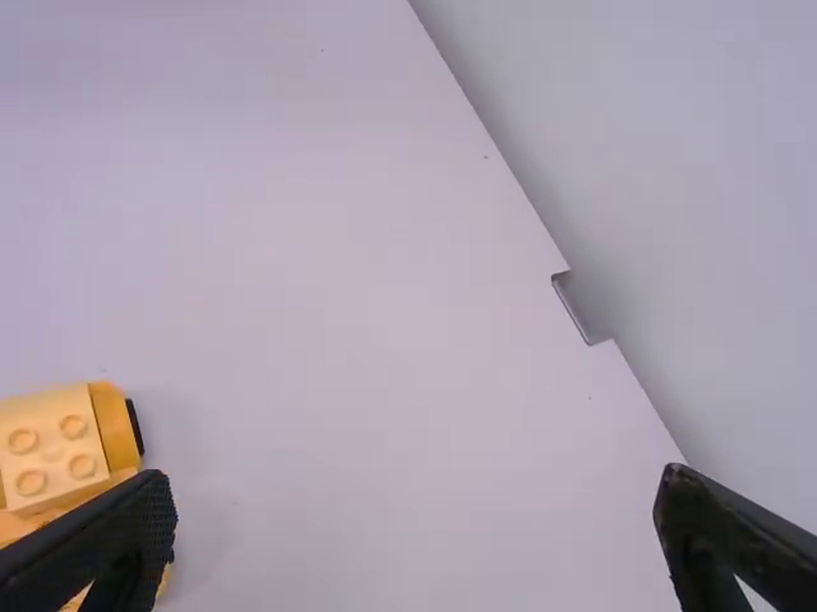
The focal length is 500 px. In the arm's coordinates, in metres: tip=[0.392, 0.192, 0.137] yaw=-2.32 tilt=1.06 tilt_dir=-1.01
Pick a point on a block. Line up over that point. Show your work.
Block: at (52, 455)
Where the gripper would land: (259, 566)
Error right in the image ≈ -0.088 m
Error up in the image ≈ 0.031 m
Image right, in the arm's axes = (cos(yaw), sin(yaw)) = (cos(-2.32), sin(-2.32)) = (-0.681, -0.732)
Image up, in the arm's axes = (-sin(yaw), cos(yaw)) = (0.732, -0.681)
Move = error right · image right + error up · image up = -0.088 · (-0.681, -0.732) + 0.031 · (0.732, -0.681) = (0.083, 0.043) m
Target = tip + move = (0.392, 0.192) + (0.083, 0.043) = (0.475, 0.235) m
Length of the move = √(0.083² + 0.043²) = 0.093 m
Lined up already (within 0.02 m)? 0.093 ≥ 0.02, so no
